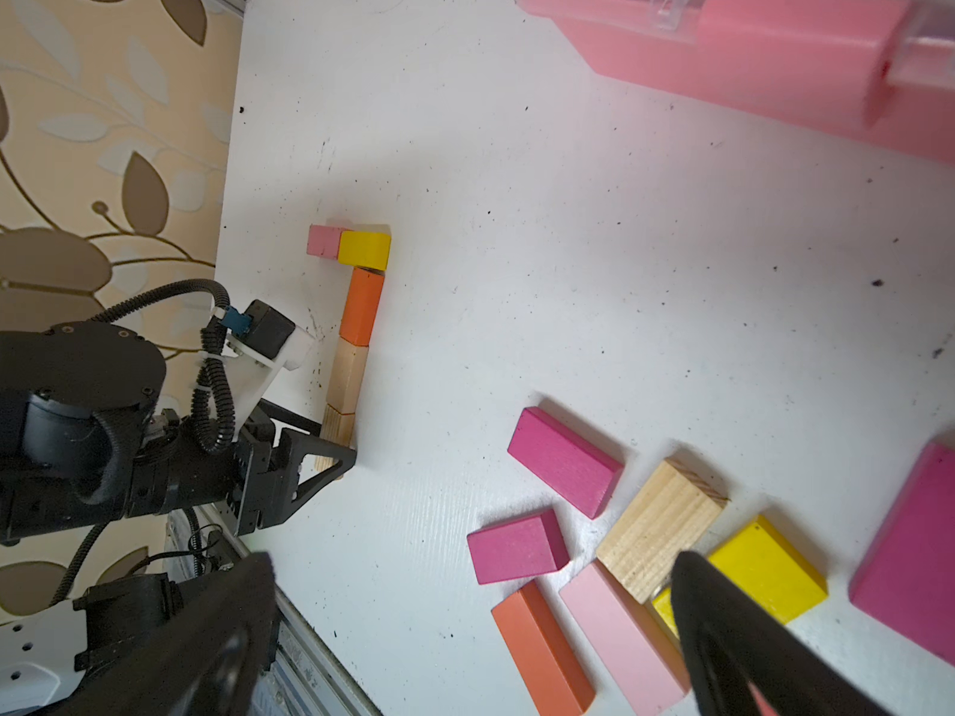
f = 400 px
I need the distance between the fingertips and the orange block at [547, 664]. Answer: 16.9 cm
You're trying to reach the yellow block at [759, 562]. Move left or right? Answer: Right
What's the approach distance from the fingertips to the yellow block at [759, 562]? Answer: 4.8 cm
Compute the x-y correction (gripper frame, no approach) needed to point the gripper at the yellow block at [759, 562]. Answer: Right by 11.8 cm, down by 5.5 cm
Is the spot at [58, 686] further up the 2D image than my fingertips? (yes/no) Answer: No
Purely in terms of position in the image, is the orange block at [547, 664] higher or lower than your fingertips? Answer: Lower
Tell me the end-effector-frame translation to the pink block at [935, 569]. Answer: Right by 15.5 cm, down by 3.2 cm, forward by 2.7 cm
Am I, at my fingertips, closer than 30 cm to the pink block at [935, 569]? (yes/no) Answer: Yes
